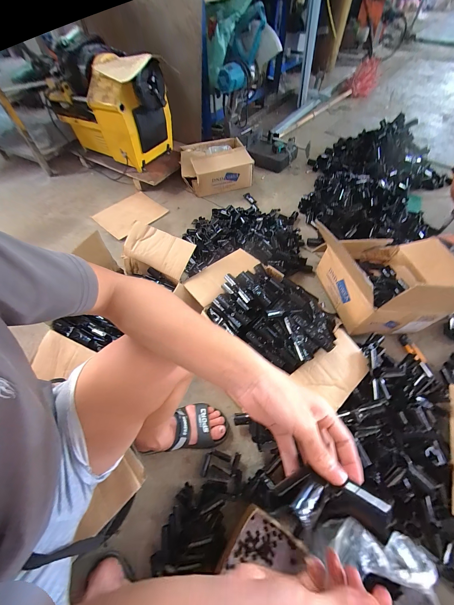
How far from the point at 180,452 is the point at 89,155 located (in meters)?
1.669

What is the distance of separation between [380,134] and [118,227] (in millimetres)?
1418

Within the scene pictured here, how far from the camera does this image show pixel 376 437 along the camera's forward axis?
55.7 centimetres

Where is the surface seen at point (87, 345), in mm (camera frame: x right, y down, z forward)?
(-409, 125, 685)

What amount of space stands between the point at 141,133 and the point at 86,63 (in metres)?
0.354

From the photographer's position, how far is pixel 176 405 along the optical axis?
17.17 inches

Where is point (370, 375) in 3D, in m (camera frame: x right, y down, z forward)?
(0.395, 0.201, 0.643)

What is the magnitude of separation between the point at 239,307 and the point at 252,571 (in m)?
0.519

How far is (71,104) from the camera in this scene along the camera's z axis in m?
1.215

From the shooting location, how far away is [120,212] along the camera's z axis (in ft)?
4.176

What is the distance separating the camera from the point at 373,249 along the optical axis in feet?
2.991

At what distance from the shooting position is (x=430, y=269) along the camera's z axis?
867 mm

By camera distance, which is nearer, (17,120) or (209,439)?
(209,439)

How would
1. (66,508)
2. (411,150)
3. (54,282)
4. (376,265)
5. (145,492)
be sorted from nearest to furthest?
1. (54,282)
2. (66,508)
3. (145,492)
4. (376,265)
5. (411,150)

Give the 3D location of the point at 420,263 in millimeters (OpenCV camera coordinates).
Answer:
(733, -146, 885)

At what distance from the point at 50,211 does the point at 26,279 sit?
1.320 metres

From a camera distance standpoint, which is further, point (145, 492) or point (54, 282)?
point (145, 492)

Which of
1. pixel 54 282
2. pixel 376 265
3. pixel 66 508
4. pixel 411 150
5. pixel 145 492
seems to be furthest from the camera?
pixel 411 150

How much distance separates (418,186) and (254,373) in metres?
1.638

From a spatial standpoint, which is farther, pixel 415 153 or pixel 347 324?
pixel 415 153

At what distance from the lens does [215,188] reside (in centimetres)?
125.9

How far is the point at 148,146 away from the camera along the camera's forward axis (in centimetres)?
127.5

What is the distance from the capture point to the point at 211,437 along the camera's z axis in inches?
24.45
